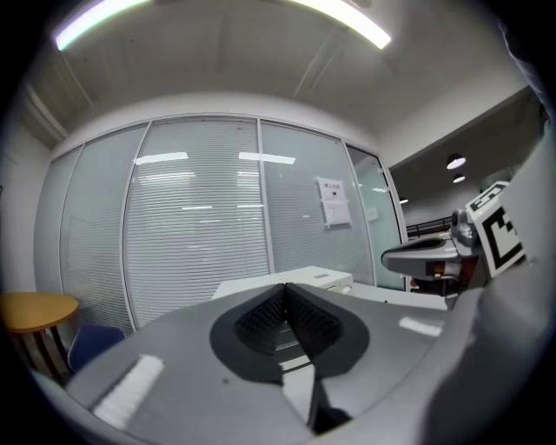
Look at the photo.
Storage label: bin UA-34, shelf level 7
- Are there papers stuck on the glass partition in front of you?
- Yes, there are white papers stuck on the glass.
- does the spot at [352, 124] sit closer to the lens than the spot at [351, 230] does
(yes/no)
- No
- Please report how much more distance separates the camera from the spot at [372, 237] than from the spot at [308, 255].
- 33.2 cm
- From where the camera stands, is the spot at [310, 273] or the spot at [279, 255] closer?
- The spot at [310, 273]
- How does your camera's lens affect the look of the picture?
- The wide fisheye view bends straight lines and leaves the corners dark.
- the depth at the point at [324, 279]?
- 35.8 cm
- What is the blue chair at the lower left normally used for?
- Sitting on
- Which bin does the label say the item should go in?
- Bin UA-34
